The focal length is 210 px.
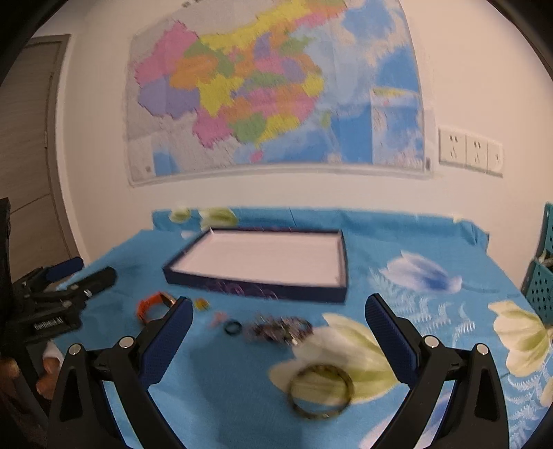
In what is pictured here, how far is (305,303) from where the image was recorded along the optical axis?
278mm

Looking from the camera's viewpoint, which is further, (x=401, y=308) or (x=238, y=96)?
(x=238, y=96)

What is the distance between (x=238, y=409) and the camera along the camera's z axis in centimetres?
14.6

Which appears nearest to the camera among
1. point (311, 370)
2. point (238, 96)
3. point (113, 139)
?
point (311, 370)

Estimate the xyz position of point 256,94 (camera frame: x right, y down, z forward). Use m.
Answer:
(-0.050, -0.347, 0.420)

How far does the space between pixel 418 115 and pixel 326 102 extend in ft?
0.73

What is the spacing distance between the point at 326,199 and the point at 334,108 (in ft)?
0.72

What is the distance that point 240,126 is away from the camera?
466 millimetres

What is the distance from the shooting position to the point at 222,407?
0.15 metres

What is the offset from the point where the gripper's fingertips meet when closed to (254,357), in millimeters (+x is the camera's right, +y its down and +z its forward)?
(-27, 92, 74)

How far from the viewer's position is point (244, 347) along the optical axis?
21.6 centimetres

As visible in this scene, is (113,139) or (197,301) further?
(113,139)

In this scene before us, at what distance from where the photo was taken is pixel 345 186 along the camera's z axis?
471 mm

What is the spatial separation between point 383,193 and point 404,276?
9.10 inches

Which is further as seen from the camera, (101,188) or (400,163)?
(101,188)

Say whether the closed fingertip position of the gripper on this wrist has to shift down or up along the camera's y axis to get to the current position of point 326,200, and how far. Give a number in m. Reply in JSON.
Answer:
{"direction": "up", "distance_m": 0.130}

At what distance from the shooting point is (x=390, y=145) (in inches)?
15.78

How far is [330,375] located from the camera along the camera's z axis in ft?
0.57

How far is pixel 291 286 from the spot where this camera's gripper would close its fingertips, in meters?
0.15

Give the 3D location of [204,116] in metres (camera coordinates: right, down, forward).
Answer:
(-0.197, -0.328, 0.474)

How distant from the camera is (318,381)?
0.17 m

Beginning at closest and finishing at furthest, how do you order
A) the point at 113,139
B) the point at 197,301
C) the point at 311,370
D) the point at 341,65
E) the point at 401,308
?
the point at 311,370, the point at 401,308, the point at 197,301, the point at 341,65, the point at 113,139

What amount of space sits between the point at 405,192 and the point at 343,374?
0.43 meters

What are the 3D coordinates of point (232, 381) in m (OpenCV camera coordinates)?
(-0.046, 0.143, 0.175)

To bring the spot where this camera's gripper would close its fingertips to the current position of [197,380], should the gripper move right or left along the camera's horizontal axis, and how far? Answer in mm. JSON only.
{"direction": "left", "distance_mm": 85}

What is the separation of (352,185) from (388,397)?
43.4cm

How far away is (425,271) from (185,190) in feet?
2.10
